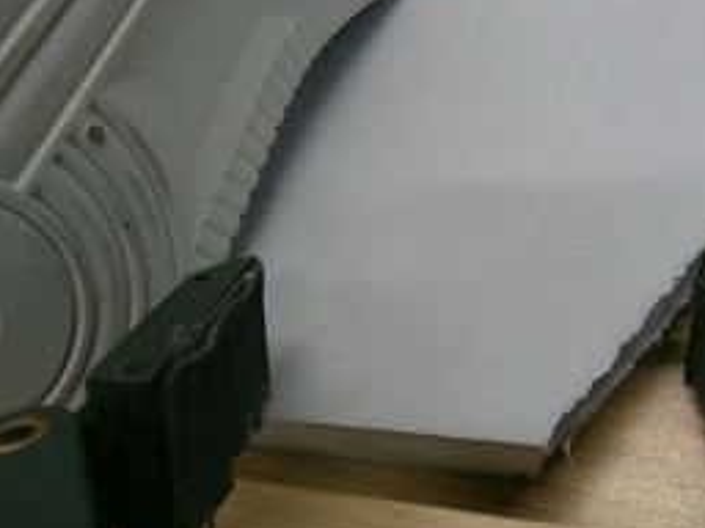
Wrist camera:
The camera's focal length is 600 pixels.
depth of the mat seen at x=532, y=163 Answer: 12.4 centimetres.
I'd like the distance from the camera to the surface at x=543, y=405. Answer: 9.8 centimetres.
Depth of the surface at x=447, y=309 from the viewer? Answer: 11.5 centimetres.
How far does the surface at x=640, y=177 lie from the point of view of this shot? Answer: 11.1 centimetres.
Depth of the surface at x=513, y=257 from the viewer? Answer: 11.5 centimetres.
Is it more than 19 centimetres from the camera to the surface at x=425, y=452? Answer: No.
Say the depth of the surface at x=687, y=64. Answer: 11.9 centimetres.
In this picture, how far from the camera is the surface at x=571, y=358? Answer: 10.0 centimetres.
